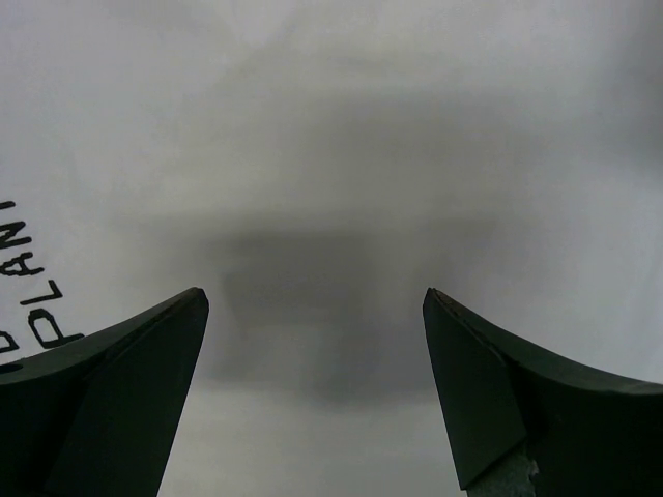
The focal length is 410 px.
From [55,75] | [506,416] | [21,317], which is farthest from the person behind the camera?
[21,317]

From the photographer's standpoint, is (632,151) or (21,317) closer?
(632,151)

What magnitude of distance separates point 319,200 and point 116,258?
8.7 cm

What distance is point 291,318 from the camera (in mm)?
177

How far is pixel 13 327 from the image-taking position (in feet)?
0.580

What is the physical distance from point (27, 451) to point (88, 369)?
0.017 meters

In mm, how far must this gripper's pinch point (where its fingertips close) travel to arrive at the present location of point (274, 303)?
31

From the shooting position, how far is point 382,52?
0.457 ft

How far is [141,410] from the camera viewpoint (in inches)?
3.93

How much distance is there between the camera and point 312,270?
16.9 centimetres

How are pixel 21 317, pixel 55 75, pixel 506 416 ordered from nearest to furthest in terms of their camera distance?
1. pixel 506 416
2. pixel 55 75
3. pixel 21 317

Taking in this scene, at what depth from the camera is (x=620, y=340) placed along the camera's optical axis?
18.2cm

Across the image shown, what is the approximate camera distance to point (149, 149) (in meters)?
0.150

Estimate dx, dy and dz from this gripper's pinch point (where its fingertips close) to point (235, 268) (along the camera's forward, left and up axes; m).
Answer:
(0.018, 0.033, 0.011)

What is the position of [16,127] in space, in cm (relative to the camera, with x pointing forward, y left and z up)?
(14.7, 11.6, 4.7)

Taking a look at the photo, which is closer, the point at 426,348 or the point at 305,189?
the point at 305,189

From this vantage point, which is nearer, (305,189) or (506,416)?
(506,416)

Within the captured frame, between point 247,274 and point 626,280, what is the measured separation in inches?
6.34

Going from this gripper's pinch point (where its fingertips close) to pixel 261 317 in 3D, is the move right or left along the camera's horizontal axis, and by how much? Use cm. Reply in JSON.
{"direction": "left", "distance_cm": 2.4}

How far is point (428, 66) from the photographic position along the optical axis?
141 millimetres

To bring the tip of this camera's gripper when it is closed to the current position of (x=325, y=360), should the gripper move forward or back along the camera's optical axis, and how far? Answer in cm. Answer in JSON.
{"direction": "forward", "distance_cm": 3.5}

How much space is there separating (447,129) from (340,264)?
6.6 cm

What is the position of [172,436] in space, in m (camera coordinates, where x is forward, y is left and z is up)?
(0.120, 0.048, -0.054)

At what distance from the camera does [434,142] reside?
0.492 feet

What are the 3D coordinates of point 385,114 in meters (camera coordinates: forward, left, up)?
(0.147, -0.020, 0.051)

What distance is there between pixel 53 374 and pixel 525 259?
163 mm
